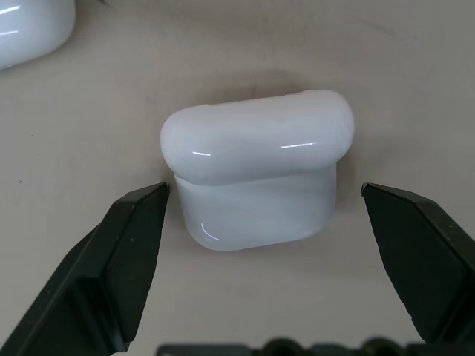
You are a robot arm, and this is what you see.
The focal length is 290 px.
<question>How wide is the closed white case, for grasping purposes (m)? A rough figure will do.</question>
<answer>0.05 meters</answer>
<question>I want to know how far the closed white case is from the camera. I need it in m. A rough figure will do.</question>
<answer>0.08 meters</answer>
